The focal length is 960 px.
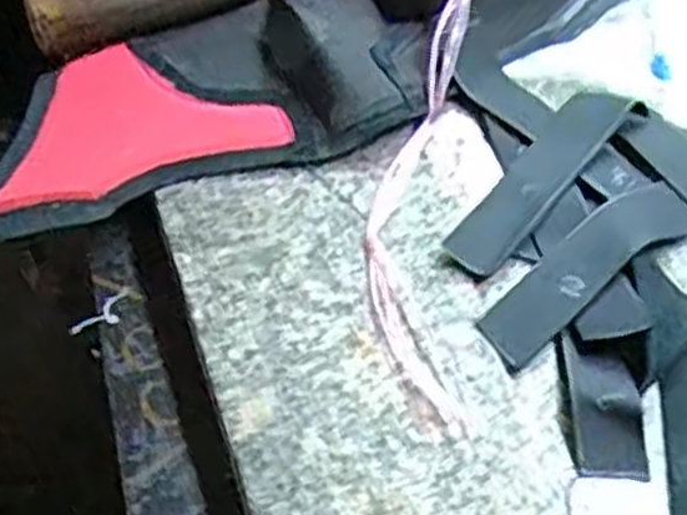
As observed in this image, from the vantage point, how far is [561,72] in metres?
0.444

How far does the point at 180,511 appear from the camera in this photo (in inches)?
13.26

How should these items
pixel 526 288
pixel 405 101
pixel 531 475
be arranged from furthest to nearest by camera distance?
1. pixel 405 101
2. pixel 526 288
3. pixel 531 475

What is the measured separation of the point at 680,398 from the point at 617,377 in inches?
0.97

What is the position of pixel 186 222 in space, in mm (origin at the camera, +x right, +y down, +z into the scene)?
(-62, -14, 379)

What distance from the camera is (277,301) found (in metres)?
0.364

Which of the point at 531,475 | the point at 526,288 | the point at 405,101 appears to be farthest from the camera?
the point at 405,101

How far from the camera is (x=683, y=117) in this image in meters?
0.437

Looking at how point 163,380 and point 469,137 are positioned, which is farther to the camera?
point 469,137

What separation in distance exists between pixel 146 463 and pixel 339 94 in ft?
0.559

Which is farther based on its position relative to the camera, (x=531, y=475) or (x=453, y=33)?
(x=453, y=33)

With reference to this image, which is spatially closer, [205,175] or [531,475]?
[531,475]

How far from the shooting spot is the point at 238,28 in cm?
43.5

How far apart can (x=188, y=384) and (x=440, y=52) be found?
180 mm

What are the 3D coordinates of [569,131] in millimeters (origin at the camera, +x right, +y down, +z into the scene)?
(97, -54, 414)

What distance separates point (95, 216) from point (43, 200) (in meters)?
0.022

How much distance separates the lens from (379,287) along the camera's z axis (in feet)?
1.212

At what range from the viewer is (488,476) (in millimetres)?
334

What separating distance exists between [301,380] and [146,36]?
18.3 centimetres

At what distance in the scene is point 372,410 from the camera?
343 mm

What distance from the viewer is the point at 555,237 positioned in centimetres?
38.3

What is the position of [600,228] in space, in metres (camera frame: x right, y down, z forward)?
(0.101, -0.011, 0.381)

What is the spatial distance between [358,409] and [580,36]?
218 millimetres
